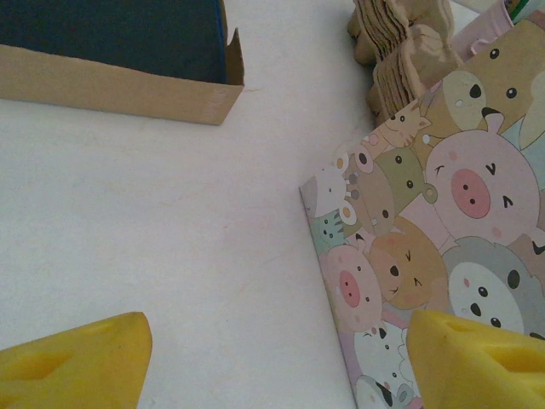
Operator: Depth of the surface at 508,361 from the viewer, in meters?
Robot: 0.071 m.
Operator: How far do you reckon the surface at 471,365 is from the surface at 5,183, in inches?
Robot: 10.4 in.
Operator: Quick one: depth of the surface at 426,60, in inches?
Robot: 14.3 in.
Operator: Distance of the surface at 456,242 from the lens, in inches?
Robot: 7.3 in.
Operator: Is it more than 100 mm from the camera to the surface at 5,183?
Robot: Yes.
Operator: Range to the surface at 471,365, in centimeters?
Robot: 6.5 cm.
